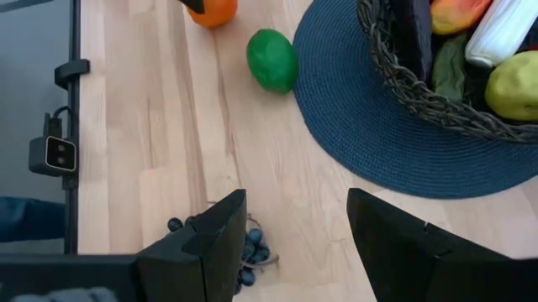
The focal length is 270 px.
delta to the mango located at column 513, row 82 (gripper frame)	right: 24.5 centimeters, up: 2.6 centimeters, forward: 19.5 centimeters
